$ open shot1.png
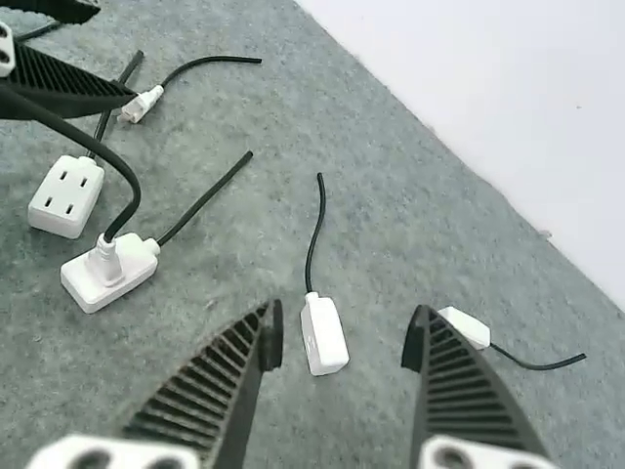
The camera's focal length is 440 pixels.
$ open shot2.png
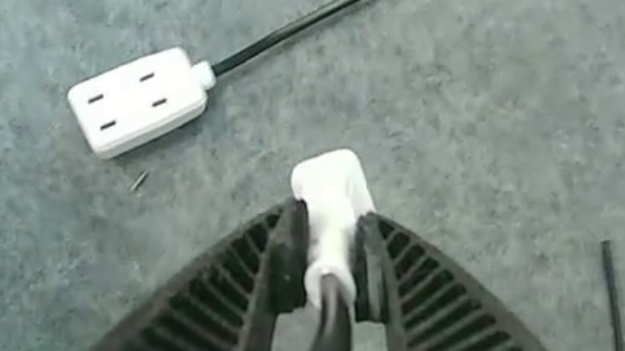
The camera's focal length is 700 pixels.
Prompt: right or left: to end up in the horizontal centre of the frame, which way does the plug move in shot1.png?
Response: Right.

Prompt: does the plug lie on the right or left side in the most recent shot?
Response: Left.

